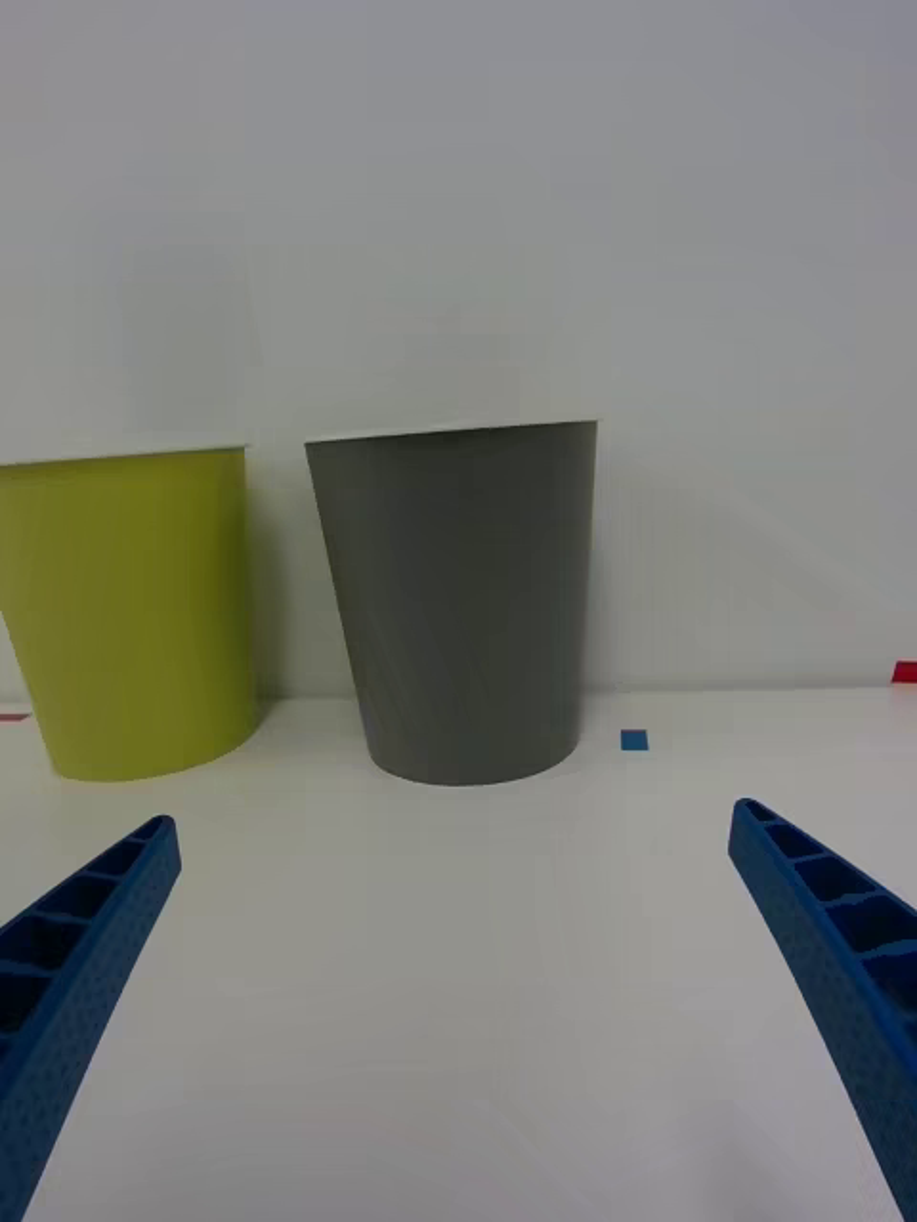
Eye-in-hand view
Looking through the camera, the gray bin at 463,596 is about 45.2 cm away.
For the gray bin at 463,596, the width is 16.4 cm.
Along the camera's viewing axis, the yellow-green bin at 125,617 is 50.2 cm out.
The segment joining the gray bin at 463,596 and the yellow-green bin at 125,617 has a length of 23.2 cm.
